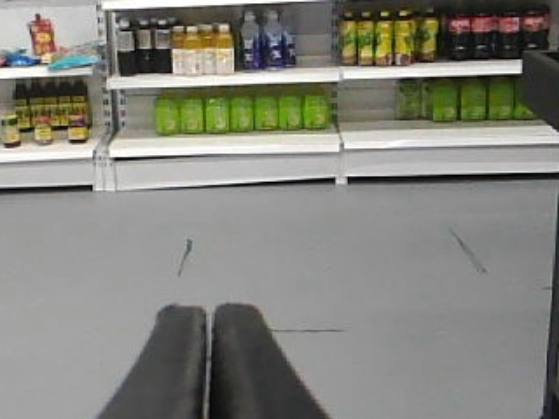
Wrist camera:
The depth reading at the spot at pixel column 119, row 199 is three hundred fifteen centimetres.
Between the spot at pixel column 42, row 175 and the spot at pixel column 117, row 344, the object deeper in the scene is the spot at pixel column 42, row 175.
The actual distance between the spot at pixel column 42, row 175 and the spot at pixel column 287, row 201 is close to ninety-four centimetres.
